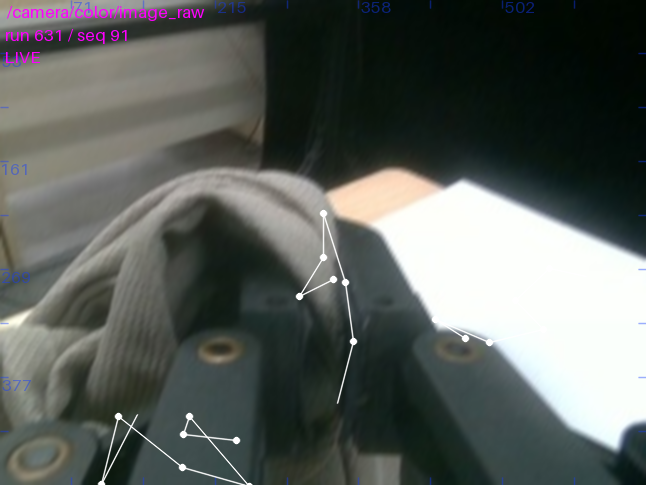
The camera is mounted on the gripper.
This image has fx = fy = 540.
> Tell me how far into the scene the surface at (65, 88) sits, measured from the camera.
1.33 meters
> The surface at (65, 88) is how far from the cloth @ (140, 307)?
1.47 meters
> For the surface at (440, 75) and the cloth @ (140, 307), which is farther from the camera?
The surface at (440, 75)
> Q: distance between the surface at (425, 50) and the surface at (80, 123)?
0.93 meters
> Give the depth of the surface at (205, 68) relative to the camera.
1.64 meters
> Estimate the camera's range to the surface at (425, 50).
1.35 meters
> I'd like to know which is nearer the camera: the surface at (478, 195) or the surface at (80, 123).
The surface at (478, 195)
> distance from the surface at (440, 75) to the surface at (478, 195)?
0.78 meters
